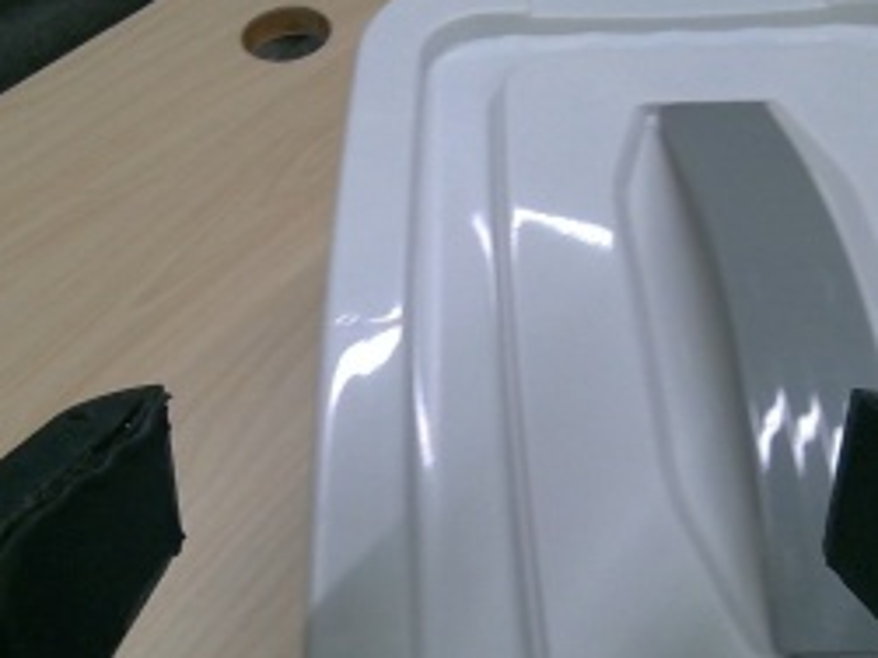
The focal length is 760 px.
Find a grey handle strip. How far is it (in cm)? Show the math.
Location: (795, 306)
Edges: (743, 387), (876, 358)
Size in the image = sqrt((876 - 743)**2 + (387 - 358)**2) = 136 px
Actual size ~ 2.5 cm
Depth = focal length * actual size / size in the image = 760 * 2.5 / 136 = 14.0 cm
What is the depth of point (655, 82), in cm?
18.6
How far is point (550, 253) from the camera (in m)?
0.160
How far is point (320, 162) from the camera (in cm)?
36.3
